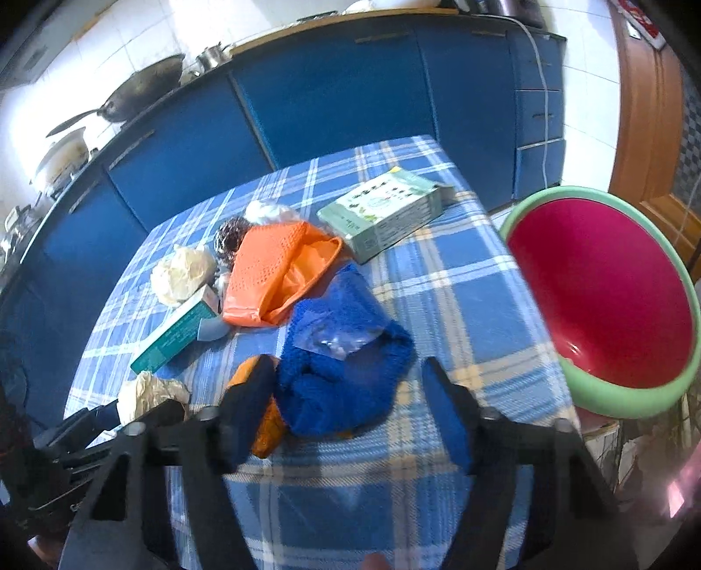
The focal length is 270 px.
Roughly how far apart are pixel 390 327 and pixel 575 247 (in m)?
0.290

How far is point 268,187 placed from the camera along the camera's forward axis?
1.151ft

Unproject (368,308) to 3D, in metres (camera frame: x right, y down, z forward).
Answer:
(0.010, 0.009, 0.131)

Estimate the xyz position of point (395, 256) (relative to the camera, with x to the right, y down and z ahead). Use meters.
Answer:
(0.034, -0.024, 0.187)

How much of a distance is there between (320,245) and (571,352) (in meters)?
0.393

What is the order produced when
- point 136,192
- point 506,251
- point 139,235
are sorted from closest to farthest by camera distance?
point 506,251
point 136,192
point 139,235

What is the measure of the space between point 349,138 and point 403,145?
338mm

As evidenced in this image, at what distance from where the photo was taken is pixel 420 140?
0.317 metres

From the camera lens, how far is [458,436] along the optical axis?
0.069m

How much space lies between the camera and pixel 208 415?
0.238ft

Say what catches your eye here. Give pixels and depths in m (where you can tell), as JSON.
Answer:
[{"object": "orange mesh wad", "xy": [262, 429]}, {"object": "green box", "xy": [384, 211], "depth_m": 0.183}, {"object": "blue knitted rag", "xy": [347, 355], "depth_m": 0.114}, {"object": "wok", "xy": [140, 91]}, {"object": "wooden door", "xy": [649, 113]}]

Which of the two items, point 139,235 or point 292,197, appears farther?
point 139,235

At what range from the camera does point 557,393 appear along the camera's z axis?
0.310 feet

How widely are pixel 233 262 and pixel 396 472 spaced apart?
7.43 inches

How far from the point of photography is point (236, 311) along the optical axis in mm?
171

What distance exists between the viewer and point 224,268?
8.24 inches

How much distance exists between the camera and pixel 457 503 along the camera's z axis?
3.18 inches

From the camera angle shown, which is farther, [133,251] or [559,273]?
[133,251]
